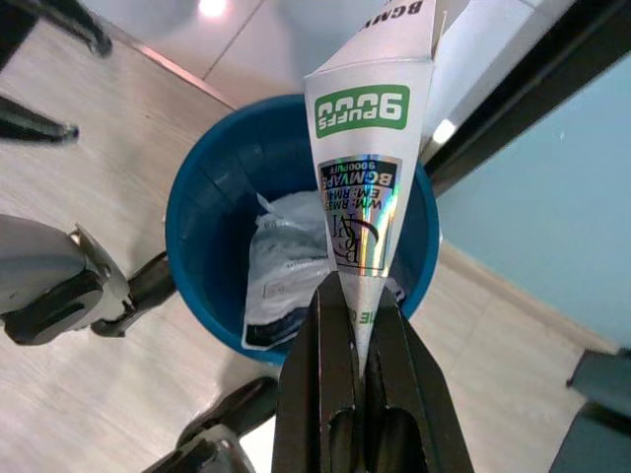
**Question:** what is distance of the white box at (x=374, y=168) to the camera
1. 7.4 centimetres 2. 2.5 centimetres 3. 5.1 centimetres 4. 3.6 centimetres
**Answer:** 1. 7.4 centimetres

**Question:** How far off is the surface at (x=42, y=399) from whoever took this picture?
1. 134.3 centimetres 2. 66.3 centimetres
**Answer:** 2. 66.3 centimetres

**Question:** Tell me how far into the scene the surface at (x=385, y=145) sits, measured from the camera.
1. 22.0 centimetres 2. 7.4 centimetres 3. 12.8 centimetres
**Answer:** 2. 7.4 centimetres

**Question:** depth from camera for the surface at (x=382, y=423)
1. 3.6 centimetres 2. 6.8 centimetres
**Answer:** 2. 6.8 centimetres

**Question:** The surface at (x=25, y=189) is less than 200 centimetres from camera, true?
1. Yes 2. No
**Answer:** 1. Yes

